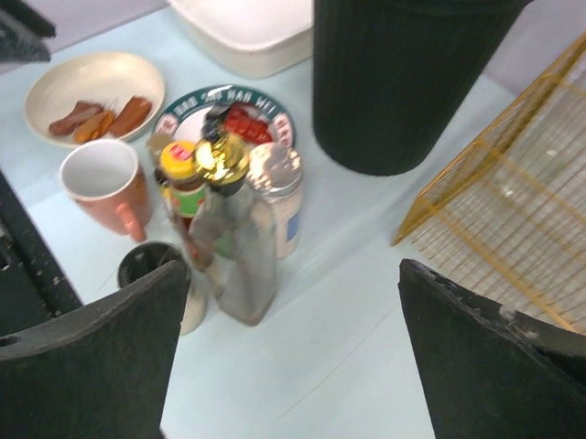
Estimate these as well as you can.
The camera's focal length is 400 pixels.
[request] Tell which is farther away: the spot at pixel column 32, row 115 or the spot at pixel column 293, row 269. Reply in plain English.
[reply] The spot at pixel column 32, row 115, it's more distant.
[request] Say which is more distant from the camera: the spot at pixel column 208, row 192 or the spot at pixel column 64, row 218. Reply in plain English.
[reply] I think the spot at pixel column 64, row 218.
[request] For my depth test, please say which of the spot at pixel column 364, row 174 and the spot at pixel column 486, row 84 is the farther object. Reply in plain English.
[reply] I think the spot at pixel column 486, row 84.
